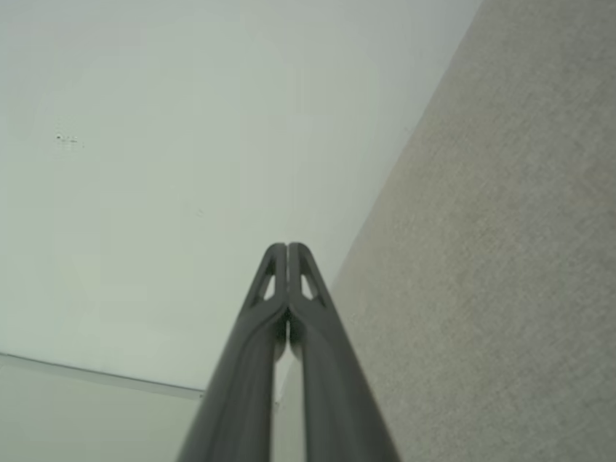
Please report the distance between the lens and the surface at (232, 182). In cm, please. The depth is 65.5cm.
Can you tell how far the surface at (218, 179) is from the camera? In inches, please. 25.6in or so.
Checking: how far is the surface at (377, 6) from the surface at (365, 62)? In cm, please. It's about 7.3cm.
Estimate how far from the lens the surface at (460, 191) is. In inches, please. 10.9in from the camera.
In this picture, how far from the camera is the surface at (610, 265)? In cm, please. 15.7cm or so.
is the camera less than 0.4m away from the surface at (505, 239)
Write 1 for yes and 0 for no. 1
